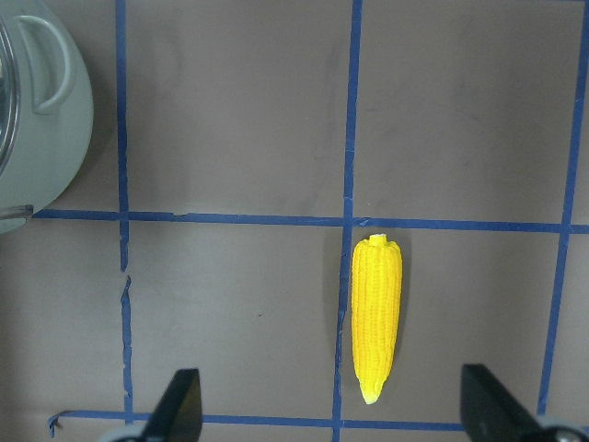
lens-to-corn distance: 42.9 cm
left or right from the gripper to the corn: right
